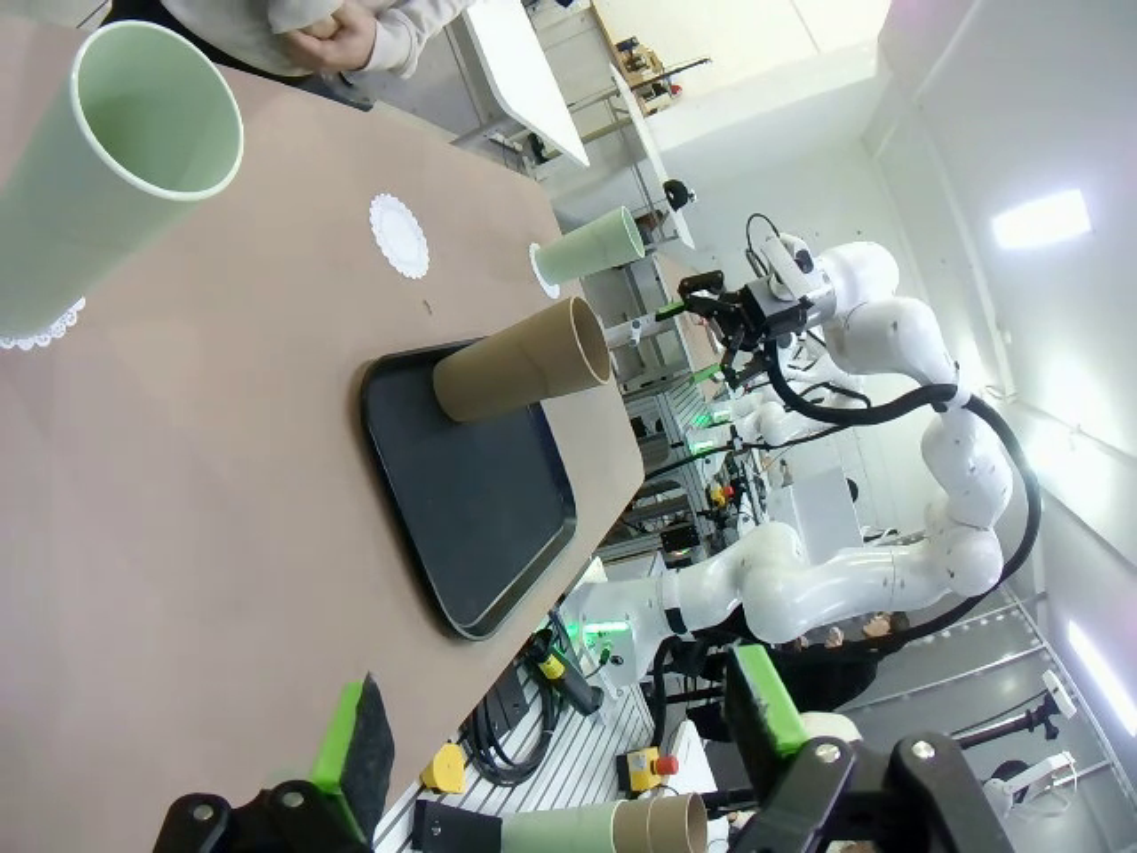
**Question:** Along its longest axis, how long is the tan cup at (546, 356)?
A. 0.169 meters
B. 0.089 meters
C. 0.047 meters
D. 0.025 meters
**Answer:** A

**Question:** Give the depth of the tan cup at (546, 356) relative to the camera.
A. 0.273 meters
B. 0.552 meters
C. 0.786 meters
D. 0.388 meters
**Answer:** B

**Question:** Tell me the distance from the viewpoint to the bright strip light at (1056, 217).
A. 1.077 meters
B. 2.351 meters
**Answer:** B

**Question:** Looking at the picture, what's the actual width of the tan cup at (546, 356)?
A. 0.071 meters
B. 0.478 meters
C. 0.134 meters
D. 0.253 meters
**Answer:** A

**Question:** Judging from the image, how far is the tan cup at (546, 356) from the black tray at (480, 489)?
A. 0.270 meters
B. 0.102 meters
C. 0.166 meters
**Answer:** C

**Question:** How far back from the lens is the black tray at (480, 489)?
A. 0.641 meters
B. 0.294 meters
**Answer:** A

